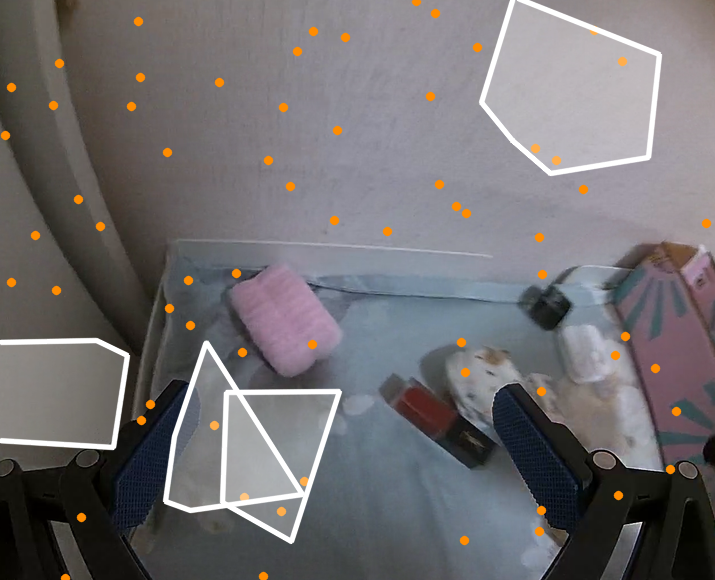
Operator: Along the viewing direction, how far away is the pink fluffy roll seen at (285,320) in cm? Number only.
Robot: 24.9
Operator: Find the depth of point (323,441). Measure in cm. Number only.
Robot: 23.2
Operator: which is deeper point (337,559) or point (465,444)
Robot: point (465,444)
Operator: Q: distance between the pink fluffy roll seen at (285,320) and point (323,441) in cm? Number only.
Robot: 9.3
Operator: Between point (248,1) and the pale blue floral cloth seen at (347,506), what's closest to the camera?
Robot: point (248,1)
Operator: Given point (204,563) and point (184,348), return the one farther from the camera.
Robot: point (184,348)
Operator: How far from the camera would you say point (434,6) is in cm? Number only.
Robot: 14.9
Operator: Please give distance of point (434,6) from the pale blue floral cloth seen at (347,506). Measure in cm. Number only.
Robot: 32.1
